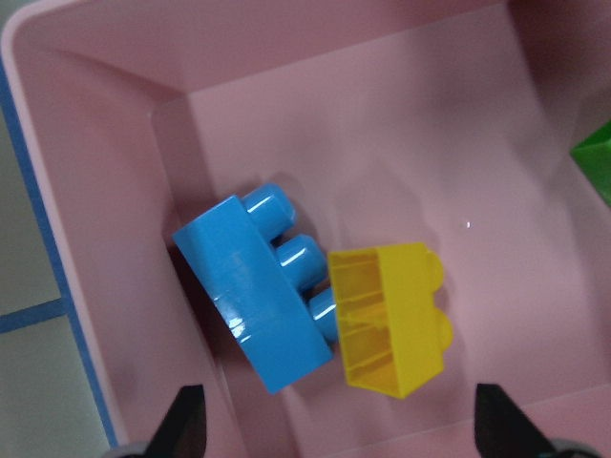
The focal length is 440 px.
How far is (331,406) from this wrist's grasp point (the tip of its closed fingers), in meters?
0.105

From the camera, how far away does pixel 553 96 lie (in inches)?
9.52

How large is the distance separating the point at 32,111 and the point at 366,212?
0.163 metres

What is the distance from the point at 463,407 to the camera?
0.829 ft

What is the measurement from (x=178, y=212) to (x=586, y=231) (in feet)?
0.752

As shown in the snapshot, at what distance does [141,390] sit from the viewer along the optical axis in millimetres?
171

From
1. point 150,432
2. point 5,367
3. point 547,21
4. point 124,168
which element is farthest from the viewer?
point 5,367

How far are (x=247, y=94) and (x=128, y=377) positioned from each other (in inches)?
6.26

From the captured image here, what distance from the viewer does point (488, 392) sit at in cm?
13.5

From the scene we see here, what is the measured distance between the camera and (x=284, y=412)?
0.843 feet

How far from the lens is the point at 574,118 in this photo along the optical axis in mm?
242

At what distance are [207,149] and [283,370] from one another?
0.419 feet

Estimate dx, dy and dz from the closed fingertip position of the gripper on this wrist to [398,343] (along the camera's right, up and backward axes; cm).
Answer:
(3.1, 0.3, -5.2)

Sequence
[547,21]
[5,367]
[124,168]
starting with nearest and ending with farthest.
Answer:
[124,168] → [547,21] → [5,367]

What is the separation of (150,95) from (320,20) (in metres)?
0.097

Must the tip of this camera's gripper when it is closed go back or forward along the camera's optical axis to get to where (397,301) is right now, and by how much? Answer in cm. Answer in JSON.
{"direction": "forward", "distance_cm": 5.3}

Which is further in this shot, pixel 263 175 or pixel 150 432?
pixel 263 175

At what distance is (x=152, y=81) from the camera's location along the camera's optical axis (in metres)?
0.221

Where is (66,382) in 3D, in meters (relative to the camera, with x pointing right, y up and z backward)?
(-0.144, -0.090, -0.263)

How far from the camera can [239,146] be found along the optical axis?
0.820 ft

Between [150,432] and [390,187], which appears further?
[390,187]

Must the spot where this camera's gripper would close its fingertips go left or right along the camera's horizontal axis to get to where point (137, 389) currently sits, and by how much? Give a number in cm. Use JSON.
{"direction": "left", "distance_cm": 7.7}

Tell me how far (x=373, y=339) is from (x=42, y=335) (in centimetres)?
19.5

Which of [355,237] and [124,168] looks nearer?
[124,168]

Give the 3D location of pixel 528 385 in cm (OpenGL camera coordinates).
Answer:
(12.5, -8.8, -25.1)

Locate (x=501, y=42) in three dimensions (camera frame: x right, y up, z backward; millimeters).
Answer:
(106, 103, -241)

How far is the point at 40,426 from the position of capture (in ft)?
0.868
